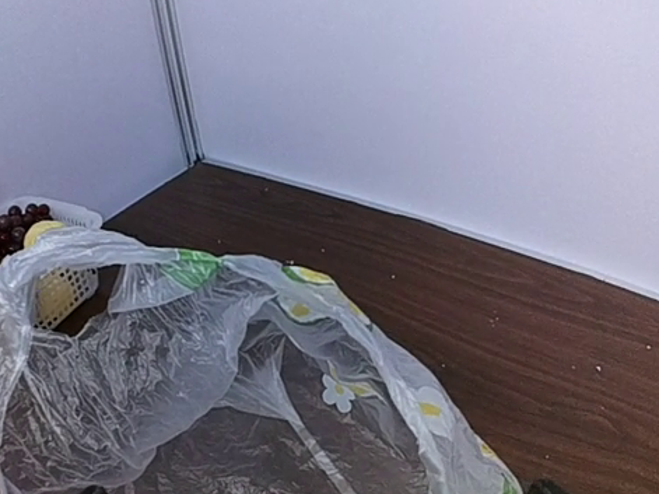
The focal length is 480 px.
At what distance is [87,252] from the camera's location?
22.9 centimetres

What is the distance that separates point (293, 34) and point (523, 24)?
352 mm

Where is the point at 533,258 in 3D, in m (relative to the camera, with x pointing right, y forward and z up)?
(0.286, 0.624, -0.014)

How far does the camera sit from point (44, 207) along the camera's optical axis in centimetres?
59.6

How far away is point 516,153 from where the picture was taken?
0.594m

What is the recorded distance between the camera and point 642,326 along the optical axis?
50.2 centimetres

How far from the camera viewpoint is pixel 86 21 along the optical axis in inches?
26.40

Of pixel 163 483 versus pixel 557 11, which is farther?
pixel 557 11

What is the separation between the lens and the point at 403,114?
26.04 inches

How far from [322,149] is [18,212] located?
1.581ft

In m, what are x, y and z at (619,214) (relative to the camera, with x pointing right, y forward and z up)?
(0.383, 0.547, 0.045)

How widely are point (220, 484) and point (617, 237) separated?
1.865 feet

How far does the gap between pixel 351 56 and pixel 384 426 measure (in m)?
0.503

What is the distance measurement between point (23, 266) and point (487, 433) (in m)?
0.410

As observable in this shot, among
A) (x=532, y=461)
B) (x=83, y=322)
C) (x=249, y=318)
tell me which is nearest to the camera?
(x=249, y=318)

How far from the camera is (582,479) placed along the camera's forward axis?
14.16 inches

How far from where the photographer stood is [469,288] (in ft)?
1.908

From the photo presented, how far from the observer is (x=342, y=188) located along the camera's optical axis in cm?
78.7

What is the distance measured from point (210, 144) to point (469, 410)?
0.719 metres

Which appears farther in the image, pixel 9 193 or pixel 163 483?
pixel 9 193

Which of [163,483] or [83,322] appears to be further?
[83,322]

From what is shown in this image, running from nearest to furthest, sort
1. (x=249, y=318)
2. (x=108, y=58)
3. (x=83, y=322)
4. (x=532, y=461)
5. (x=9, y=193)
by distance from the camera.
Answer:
(x=249, y=318)
(x=532, y=461)
(x=83, y=322)
(x=9, y=193)
(x=108, y=58)

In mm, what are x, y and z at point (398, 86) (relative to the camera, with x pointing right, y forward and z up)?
(98, 642, 227)
